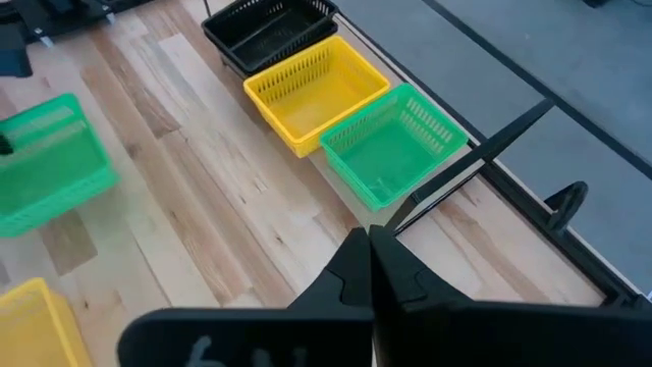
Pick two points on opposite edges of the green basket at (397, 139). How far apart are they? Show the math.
Actual size ≈ 12.3 cm
Edge pixels: (362, 109), (422, 177)
Apparent size = √((422 - 362)² + (177 - 109)²) = 91 px
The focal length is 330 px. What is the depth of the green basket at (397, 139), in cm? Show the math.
Distance from the camera = focal length · actual size / apparent size = 330 · 12.3 / 91 = 44.6 cm
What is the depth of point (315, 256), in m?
0.429
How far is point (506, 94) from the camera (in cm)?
174.5
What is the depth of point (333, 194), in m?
0.470
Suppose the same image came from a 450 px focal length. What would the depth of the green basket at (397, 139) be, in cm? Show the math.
Distance from the camera = focal length · actual size / apparent size = 450 · 12.3 / 91 = 60.8 cm
